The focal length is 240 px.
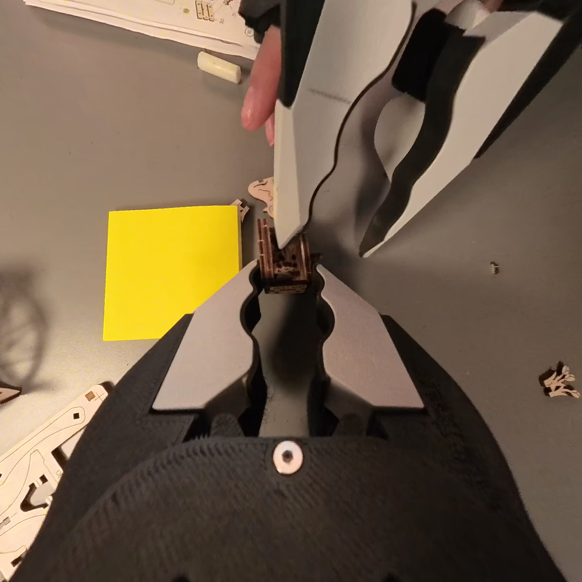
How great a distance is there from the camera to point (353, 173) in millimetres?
164

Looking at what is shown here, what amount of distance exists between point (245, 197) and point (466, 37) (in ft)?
0.392

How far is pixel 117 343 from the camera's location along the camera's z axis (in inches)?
5.67

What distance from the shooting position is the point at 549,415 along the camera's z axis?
0.149 m

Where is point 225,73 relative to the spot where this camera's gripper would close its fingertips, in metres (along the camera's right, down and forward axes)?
(-0.044, -0.130, 0.010)

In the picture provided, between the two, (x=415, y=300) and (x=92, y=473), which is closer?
(x=92, y=473)

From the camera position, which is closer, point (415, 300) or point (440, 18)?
point (440, 18)

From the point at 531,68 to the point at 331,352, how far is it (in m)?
0.117

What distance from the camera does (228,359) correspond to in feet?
0.249

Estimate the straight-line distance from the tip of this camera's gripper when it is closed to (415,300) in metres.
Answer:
0.082

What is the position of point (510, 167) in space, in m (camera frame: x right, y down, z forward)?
(0.153, -0.086, 0.169)

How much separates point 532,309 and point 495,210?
69 mm

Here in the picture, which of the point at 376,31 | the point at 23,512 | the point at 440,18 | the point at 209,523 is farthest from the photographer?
the point at 23,512

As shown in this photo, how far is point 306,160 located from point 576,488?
0.783 feet

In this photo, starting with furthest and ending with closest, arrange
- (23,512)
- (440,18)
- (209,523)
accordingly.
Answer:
(23,512) → (440,18) → (209,523)

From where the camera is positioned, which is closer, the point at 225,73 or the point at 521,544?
the point at 521,544

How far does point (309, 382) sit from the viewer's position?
146 millimetres

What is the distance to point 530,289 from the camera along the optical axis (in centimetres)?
15.9

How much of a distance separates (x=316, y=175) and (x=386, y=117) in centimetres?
7.3

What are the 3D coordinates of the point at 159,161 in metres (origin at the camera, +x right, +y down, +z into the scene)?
(-0.086, -0.084, 0.159)

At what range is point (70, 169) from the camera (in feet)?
0.510

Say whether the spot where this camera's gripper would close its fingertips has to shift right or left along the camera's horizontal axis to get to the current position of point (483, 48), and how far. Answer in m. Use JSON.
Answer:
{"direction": "right", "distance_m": 0.060}

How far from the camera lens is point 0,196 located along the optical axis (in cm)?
15.1

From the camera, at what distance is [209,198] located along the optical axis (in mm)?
158

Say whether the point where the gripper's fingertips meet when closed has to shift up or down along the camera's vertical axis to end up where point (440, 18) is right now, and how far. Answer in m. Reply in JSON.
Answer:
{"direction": "up", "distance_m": 0.089}

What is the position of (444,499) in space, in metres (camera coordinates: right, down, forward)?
(0.028, 0.038, 0.045)

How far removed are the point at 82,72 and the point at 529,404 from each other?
0.359 m
